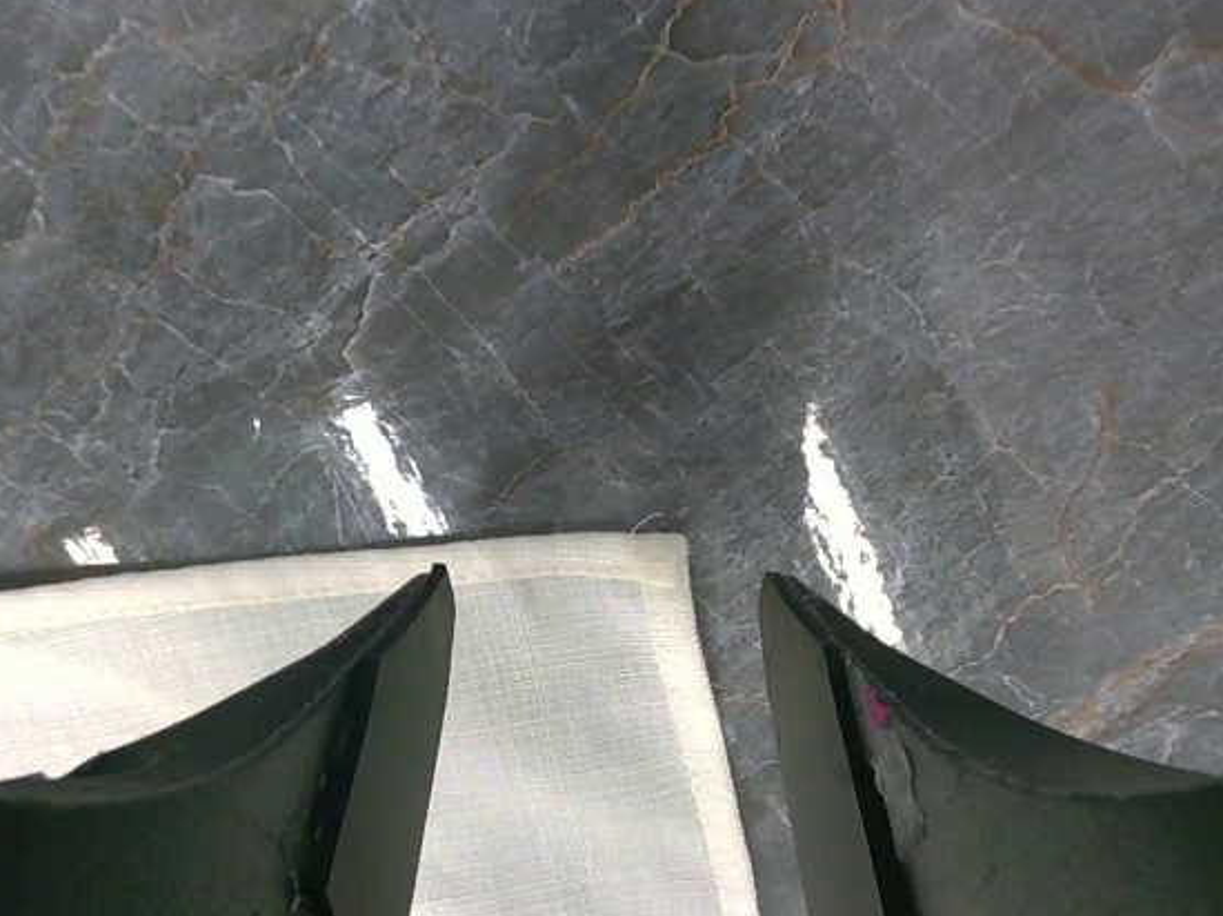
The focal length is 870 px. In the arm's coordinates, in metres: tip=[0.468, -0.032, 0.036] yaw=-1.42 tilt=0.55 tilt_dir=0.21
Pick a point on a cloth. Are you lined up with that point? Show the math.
Cloth: pixel (583, 870)
Spot straight below the gripper: (609, 548)
Gap right in the image ≈ -0.006 m
Gap up in the image ≈ -0.082 m
Image right, in the arm's axes = (cos(yaw), sin(yaw)) = (cos(-1.42), sin(-1.42)) = (0.150, -0.989)
Image up, in the arm's axes = (-sin(yaw), cos(yaw)) = (0.989, 0.150)
Move = gap right · image right + gap up · image up = -0.006 · (0.150, -0.989) + (-0.082) · (0.989, 0.150) = (-0.082, -0.006) m
Target = tip + move = (0.468, -0.032) + (-0.082, -0.006) = (0.386, -0.038) m
Distance to move = √((-0.082)² + (-0.006)²) = 0.082 m
Lined up (within 0.02 m)? 0.082 ≥ 0.02, so no
